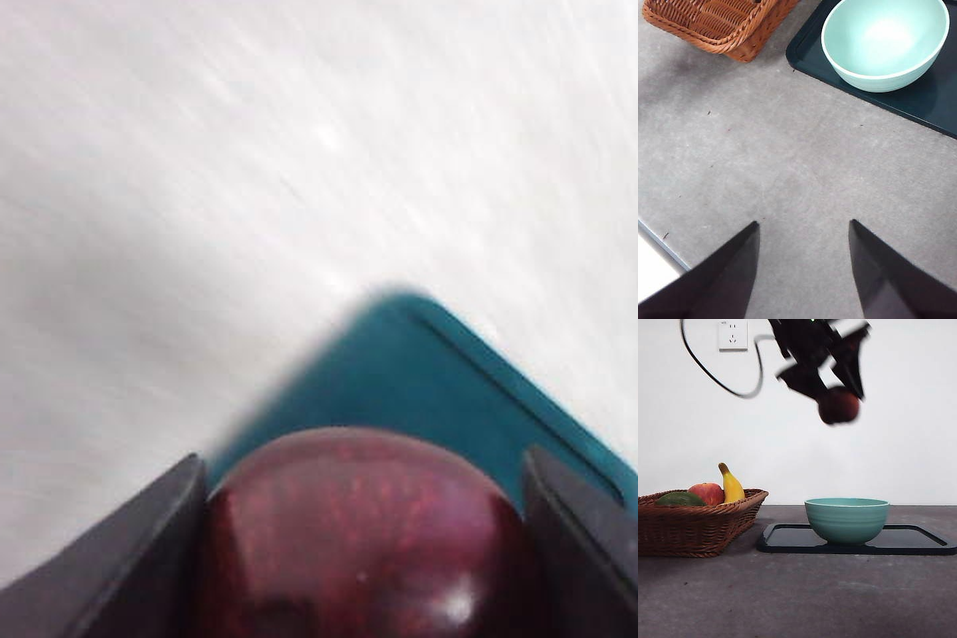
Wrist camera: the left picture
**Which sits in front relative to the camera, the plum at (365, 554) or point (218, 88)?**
the plum at (365, 554)

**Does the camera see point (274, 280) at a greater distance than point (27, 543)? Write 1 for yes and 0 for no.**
1

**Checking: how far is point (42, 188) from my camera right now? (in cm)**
38.0 centimeters

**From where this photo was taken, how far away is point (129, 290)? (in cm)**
36.1 centimeters

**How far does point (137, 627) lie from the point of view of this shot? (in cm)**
9.3 centimeters

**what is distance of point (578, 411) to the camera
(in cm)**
34.7 centimeters

